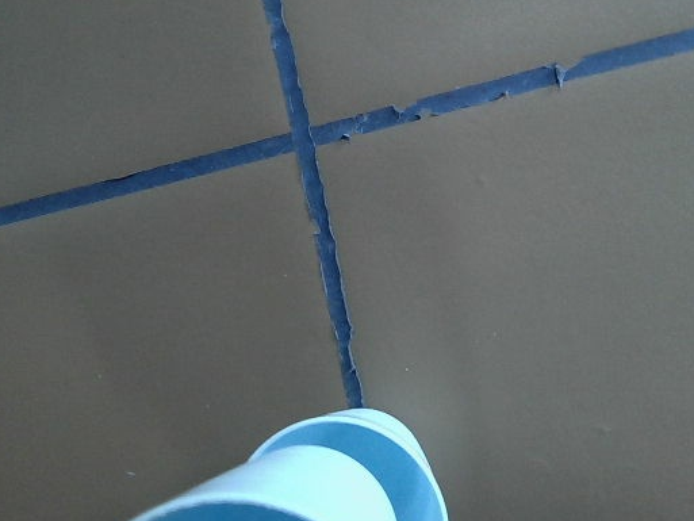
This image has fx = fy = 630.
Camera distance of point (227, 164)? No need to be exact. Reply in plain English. 318 mm from the camera.
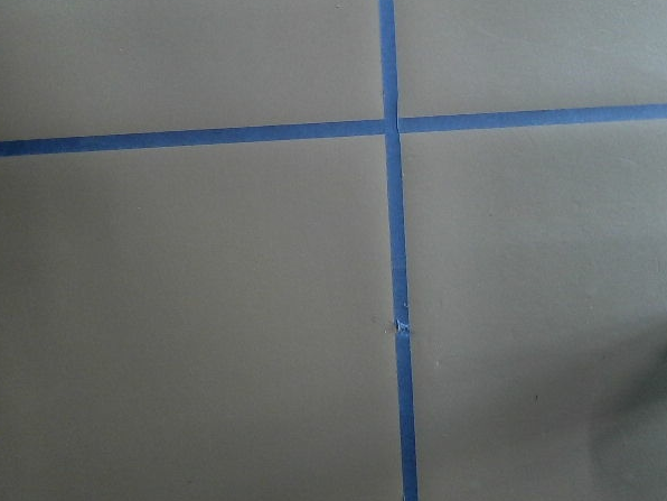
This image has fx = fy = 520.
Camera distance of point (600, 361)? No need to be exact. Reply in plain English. 354 mm from the camera.
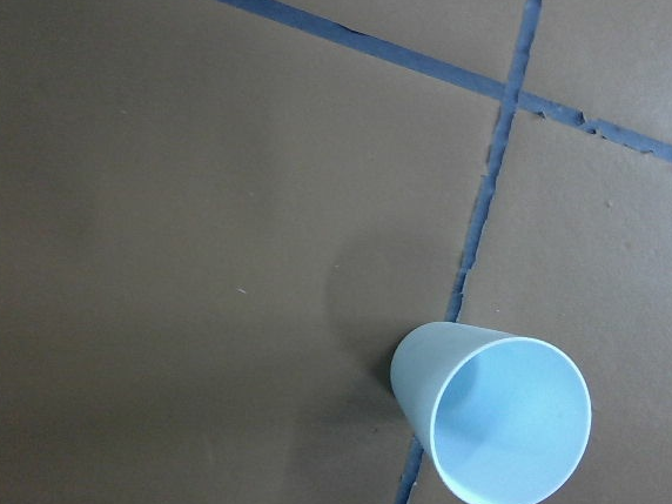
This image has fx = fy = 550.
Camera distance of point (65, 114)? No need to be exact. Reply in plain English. 262 mm from the camera.
